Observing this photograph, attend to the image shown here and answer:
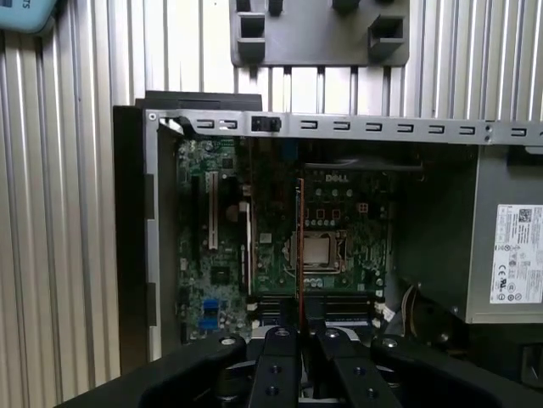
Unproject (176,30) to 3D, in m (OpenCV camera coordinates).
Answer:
(-0.107, -0.198, 0.372)

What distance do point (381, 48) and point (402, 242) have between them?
21.4 centimetres

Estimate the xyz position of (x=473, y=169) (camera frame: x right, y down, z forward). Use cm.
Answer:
(15.3, -2.9, 25.3)

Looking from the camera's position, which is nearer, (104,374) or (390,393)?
(390,393)

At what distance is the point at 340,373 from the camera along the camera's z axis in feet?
0.29

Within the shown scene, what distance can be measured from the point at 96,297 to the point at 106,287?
0.71 inches

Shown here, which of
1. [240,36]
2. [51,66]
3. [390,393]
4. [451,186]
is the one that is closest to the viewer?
[390,393]

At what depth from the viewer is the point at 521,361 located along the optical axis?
0.891 feet

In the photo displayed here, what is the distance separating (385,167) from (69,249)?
0.37 metres

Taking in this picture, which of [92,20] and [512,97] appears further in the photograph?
[512,97]

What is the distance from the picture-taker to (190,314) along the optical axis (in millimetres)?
395

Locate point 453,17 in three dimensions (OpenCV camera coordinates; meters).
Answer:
(0.211, -0.221, 0.386)

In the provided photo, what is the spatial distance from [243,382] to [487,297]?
23.6cm

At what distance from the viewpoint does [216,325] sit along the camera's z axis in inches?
15.53

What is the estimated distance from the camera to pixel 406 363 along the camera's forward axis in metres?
0.10

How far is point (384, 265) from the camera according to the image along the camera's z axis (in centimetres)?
40.1

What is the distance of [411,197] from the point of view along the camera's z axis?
1.176 ft

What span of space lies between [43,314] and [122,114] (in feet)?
1.06

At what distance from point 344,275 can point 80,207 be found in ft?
1.06

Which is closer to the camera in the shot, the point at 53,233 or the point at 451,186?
the point at 451,186

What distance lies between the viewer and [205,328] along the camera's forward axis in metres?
0.40

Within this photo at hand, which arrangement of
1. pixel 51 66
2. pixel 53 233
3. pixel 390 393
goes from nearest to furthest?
pixel 390 393 < pixel 51 66 < pixel 53 233

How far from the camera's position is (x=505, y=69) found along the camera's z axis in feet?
1.29
